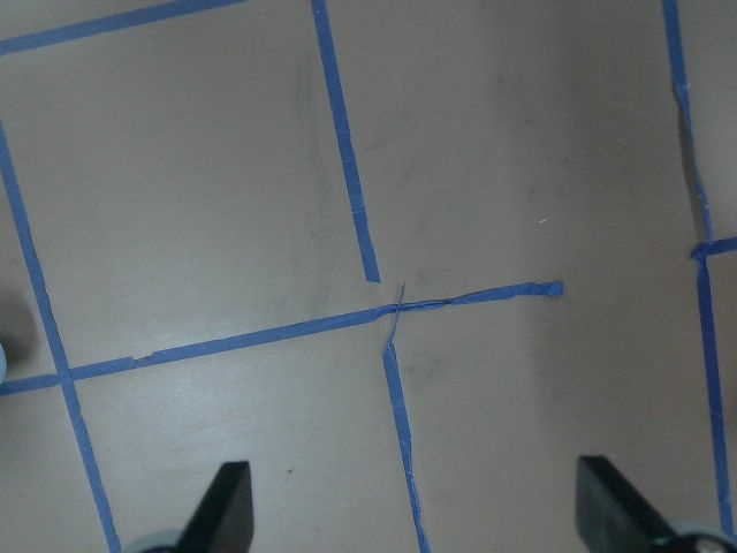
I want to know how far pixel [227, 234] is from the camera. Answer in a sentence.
Pixel [227, 234] is at a depth of 0.387 metres.
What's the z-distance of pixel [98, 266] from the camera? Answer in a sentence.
Judging by eye, pixel [98, 266] is 0.391 metres from the camera.
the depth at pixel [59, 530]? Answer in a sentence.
The camera sees pixel [59, 530] at a depth of 0.422 metres.
